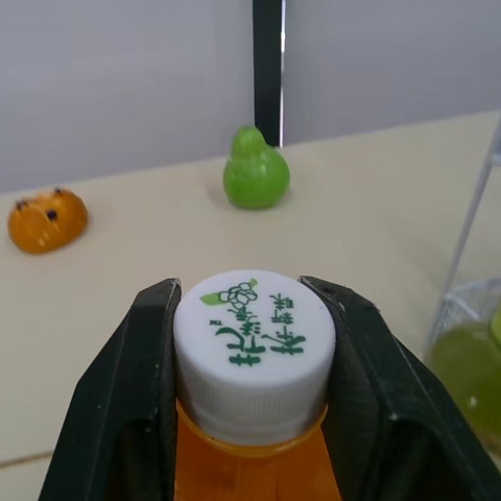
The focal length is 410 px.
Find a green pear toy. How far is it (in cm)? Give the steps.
Position in the image: (256, 171)
Edge pixels: (247, 208), (266, 144)
Apparent size = sqrt((266 - 247)^2 + (208 - 144)^2) = 67 px
Actual size ≈ 7.1 cm
Depth = focal length * actual size / apparent size = 410 * 7.1 / 67 = 43.4 cm
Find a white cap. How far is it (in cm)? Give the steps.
Position in the image: (256, 333)
Edge pixels: (254, 270), (254, 445)
Apparent size = 445 - 270 = 175 px
Actual size ≈ 3.4 cm
Depth = focal length * actual size / apparent size = 410 * 3.4 / 175 = 8.0 cm
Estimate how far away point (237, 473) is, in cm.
7.9
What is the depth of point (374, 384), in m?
0.061
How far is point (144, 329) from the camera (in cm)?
7.3
